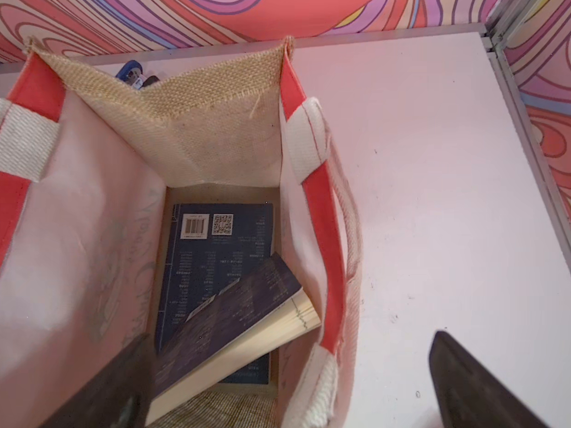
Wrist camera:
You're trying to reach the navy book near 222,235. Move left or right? Left
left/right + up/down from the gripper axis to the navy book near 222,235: Left: 9.3 centimetres, down: 14.8 centimetres
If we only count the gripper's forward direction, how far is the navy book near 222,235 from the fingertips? 25.1 centimetres
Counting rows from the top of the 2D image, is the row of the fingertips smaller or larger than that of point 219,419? Smaller
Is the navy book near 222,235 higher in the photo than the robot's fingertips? Yes
